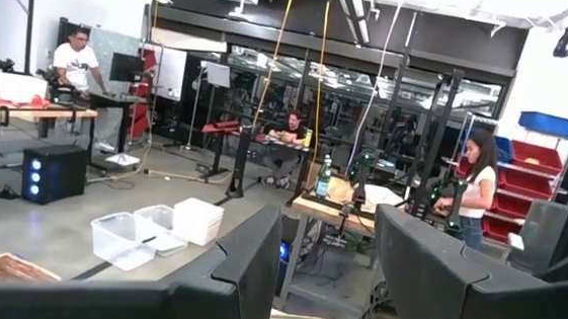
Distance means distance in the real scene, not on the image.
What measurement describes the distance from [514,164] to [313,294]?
4059 mm

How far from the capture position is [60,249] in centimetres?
276.2

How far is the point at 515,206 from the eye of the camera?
4.755m

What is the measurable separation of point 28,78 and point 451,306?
455.4 centimetres

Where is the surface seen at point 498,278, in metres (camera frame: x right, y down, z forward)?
(0.039, 0.022, 0.057)

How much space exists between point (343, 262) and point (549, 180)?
3.661 meters

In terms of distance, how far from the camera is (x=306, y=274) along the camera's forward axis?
9.115ft

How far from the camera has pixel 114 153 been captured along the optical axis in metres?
5.419

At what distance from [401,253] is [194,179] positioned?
5.477 meters

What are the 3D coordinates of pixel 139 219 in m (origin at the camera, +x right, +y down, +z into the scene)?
(-1.295, 0.536, 2.981)

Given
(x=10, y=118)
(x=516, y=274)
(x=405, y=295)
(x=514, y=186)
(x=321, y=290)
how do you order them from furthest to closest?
(x=514, y=186) > (x=10, y=118) > (x=321, y=290) > (x=405, y=295) > (x=516, y=274)

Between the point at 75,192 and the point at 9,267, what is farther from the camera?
the point at 75,192

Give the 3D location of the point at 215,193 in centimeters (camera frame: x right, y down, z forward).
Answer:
(-102.0, 51.4, 492.8)

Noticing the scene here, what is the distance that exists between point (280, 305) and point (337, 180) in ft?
3.799

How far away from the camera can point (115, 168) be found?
494.2 cm

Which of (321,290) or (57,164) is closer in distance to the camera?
(321,290)

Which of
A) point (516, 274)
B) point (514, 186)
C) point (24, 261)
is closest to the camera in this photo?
point (516, 274)

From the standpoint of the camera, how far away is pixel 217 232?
11.563 feet

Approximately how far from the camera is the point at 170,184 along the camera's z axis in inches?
192.80

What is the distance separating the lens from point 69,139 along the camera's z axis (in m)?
3.926

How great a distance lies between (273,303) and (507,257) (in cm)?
212.3

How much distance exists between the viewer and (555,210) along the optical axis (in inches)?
105.43

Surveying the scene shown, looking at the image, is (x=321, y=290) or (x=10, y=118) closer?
(x=321, y=290)
